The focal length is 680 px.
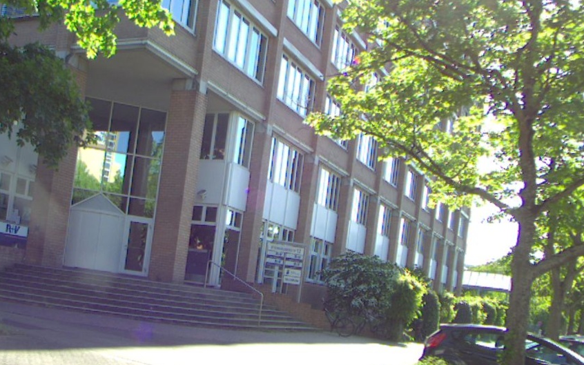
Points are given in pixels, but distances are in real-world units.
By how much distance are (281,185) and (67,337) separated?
1976 centimetres

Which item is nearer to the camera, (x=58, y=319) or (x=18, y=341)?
(x=18, y=341)

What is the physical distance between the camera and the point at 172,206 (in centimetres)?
2230

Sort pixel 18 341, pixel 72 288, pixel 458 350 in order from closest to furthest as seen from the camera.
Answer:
pixel 18 341
pixel 458 350
pixel 72 288

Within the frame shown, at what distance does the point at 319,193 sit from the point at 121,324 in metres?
20.1

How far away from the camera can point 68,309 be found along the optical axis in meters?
16.7

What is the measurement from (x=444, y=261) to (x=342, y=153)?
32537 millimetres

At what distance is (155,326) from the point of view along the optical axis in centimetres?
1638

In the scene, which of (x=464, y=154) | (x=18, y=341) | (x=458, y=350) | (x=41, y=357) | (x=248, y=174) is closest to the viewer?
(x=41, y=357)

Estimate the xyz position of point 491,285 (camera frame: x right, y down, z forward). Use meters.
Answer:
(20.37, 10.54, 74.31)

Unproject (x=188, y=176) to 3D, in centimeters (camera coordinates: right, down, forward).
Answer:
(-343, -23, 2241)

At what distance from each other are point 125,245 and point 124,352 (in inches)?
630

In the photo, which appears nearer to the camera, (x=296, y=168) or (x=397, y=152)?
(x=397, y=152)

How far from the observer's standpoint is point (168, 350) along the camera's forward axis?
11.9 meters

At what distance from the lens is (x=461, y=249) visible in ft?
234

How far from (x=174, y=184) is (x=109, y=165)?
17.5 ft

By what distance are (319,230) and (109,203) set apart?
12601 millimetres

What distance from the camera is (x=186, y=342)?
13870 millimetres

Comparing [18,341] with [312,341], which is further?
[312,341]

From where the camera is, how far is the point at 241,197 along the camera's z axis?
2696 cm

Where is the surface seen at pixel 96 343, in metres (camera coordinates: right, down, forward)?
(-3.37, 2.66, 11.27)

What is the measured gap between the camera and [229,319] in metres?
19.8

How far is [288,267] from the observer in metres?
25.5
